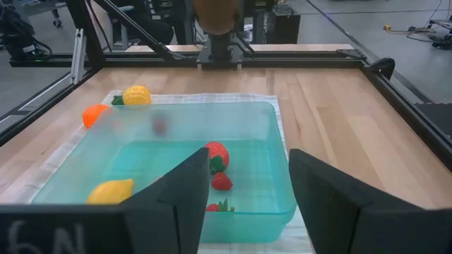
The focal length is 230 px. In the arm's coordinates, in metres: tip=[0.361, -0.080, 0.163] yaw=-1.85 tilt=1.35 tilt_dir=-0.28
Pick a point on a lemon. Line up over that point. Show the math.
Lemon: pixel (110, 190)
Going straight down, the gripper lands: below the picture
Offset right in the picture ≈ -0.142 m
Offset up in the picture ≈ 0.095 m
Picture right, in the arm's axes = (cos(yaw), sin(yaw)) = (cos(-1.85), sin(-1.85)) = (-0.276, -0.961)
Picture up, in the arm's axes = (-sin(yaw), cos(yaw)) = (0.961, -0.276)
Move = offset right × picture right + offset up × picture up = -0.142 × (-0.276, -0.961) + 0.095 × (0.961, -0.276) = (0.130, 0.110) m
New position = tip + move = (0.361, -0.080) + (0.130, 0.110) = (0.491, 0.030) m
Length of the move = √(0.130² + 0.110²) = 0.170 m
Lined up before the move (within 0.02 m)? 0.170 ≥ 0.02, so no
